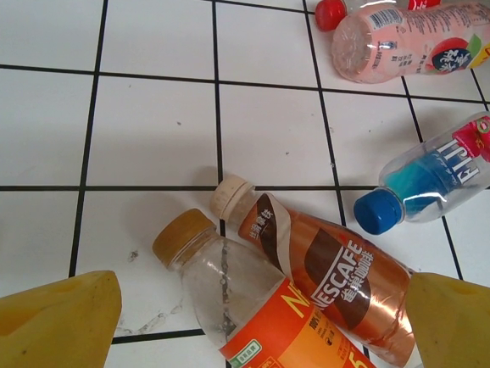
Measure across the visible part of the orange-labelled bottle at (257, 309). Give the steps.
True size ≈ 5.5 cm
Edges: (218, 348), (288, 279)
Apparent size = sqrt((288 - 218)^2 + (348 - 279)^2) = 98 px
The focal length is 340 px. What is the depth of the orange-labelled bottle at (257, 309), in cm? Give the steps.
Depth = focal length * true size / apparent size = 340 * 5.5 / 98 = 19.1 cm
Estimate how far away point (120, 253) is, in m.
0.228
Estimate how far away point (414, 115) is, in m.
0.339
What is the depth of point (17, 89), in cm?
25.5
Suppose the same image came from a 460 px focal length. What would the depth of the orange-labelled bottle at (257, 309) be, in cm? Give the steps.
Depth = focal length * true size / apparent size = 460 * 5.5 / 98 = 25.8 cm
